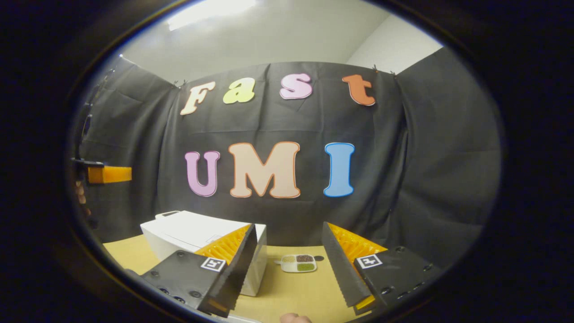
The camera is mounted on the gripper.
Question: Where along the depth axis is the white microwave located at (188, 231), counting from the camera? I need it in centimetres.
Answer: 34.9 cm.

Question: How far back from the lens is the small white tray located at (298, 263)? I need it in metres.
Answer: Maybe 0.521 m.

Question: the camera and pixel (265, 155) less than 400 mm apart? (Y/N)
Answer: N.

